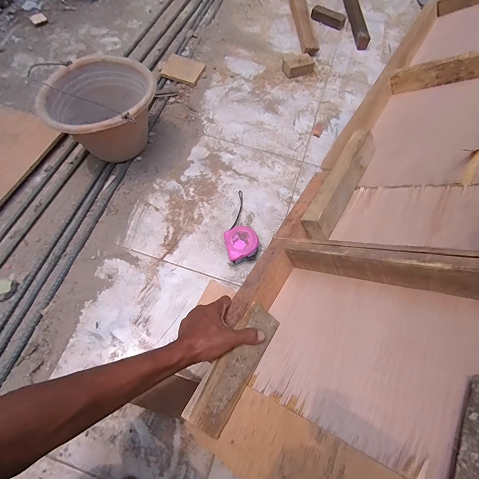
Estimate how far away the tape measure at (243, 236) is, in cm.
71.7
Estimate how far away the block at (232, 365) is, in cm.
43.9
